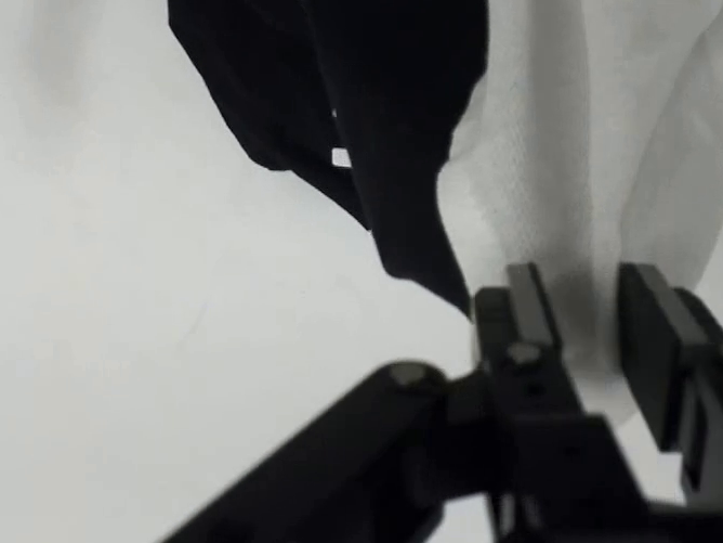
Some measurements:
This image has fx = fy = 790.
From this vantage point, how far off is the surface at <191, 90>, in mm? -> about 447 millimeters
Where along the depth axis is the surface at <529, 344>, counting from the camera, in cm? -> about 13.1 centimeters
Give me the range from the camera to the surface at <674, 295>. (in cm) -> about 15.0 centimeters
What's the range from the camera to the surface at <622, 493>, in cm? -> about 9.0 centimeters
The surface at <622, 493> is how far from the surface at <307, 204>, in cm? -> about 37.9 centimeters
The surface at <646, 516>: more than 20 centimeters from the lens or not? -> no
